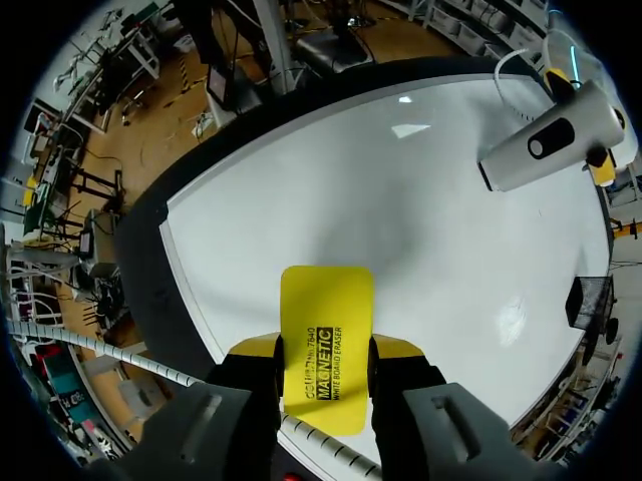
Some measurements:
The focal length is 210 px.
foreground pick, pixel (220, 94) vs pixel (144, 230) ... pixel (144, 230)
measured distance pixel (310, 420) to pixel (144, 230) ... 28.7 cm
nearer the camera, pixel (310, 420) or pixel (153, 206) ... pixel (310, 420)
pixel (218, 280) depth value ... 19.2 cm
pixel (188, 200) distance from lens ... 20.2 cm
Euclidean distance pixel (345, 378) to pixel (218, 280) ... 15.9 cm
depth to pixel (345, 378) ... 9.1 cm
